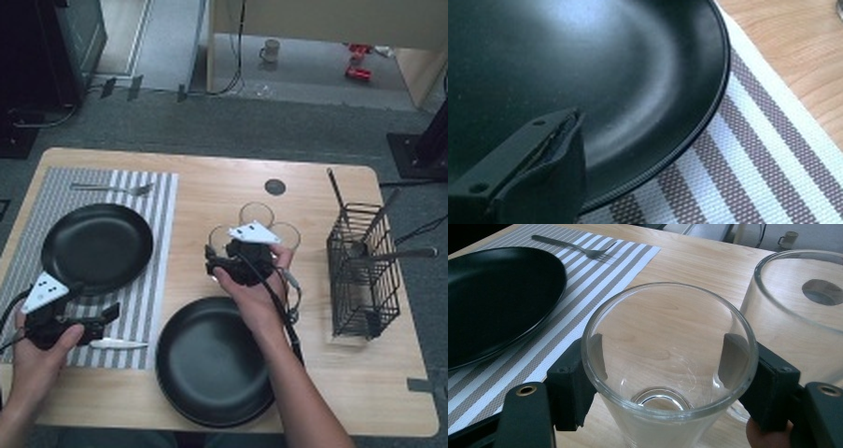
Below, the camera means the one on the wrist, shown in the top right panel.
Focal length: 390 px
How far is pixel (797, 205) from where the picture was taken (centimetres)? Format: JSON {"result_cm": 16.5}
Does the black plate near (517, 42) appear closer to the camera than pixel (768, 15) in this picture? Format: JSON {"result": true}
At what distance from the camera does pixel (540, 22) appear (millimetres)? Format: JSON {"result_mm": 222}
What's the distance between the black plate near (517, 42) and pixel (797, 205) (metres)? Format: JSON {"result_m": 0.160}
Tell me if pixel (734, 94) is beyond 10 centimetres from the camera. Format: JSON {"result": true}
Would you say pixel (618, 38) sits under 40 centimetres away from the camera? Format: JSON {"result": true}
